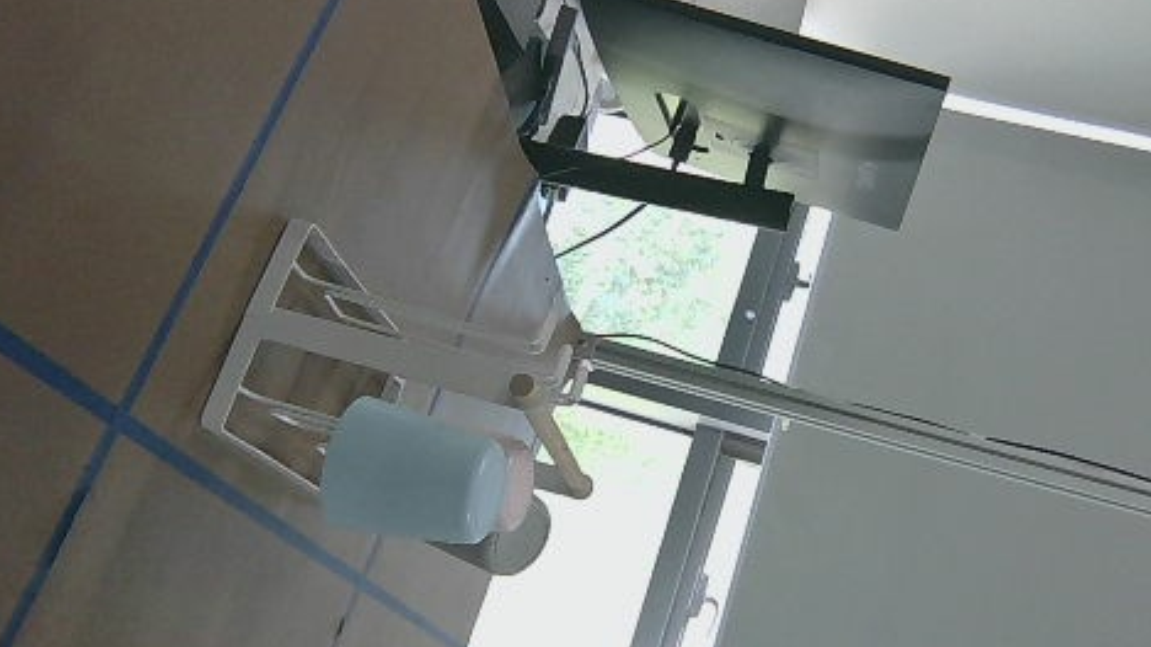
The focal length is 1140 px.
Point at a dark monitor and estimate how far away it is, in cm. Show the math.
Location: (817, 121)
Endpoints: (603, 63), (923, 153)
Apparent span = √((923 − 603)² + (153 − 63)²) = 332 px
True span ≈ 31.1 cm
Depth = focal length × true span ÷ apparent span = 1140 × 31.1 ÷ 332 = 106.8 cm
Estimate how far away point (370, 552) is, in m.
0.930
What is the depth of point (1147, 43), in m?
2.434
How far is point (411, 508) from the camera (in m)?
0.600
